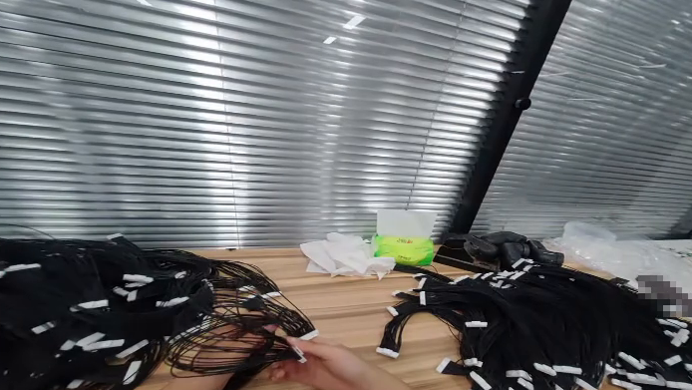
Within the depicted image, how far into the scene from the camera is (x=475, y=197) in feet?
2.47

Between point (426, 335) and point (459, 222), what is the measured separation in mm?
467

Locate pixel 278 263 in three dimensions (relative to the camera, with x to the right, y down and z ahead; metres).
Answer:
(-0.136, 0.184, 0.632)

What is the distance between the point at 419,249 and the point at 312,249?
23.1cm

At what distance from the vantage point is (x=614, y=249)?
753mm

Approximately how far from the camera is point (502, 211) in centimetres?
112.1

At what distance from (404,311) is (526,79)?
634 millimetres

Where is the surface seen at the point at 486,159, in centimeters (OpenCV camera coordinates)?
(32.3, -10.6, 71.9)

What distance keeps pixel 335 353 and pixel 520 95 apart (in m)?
0.70

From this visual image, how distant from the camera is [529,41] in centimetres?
62.0

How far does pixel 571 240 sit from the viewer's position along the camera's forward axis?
0.80 meters

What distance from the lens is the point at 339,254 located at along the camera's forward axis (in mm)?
607

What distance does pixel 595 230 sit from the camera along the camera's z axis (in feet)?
2.68

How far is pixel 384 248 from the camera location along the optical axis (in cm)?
66.3

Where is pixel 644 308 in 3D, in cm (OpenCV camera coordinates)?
(47.4, 23.3, 40.4)

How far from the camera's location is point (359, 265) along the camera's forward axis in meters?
0.59
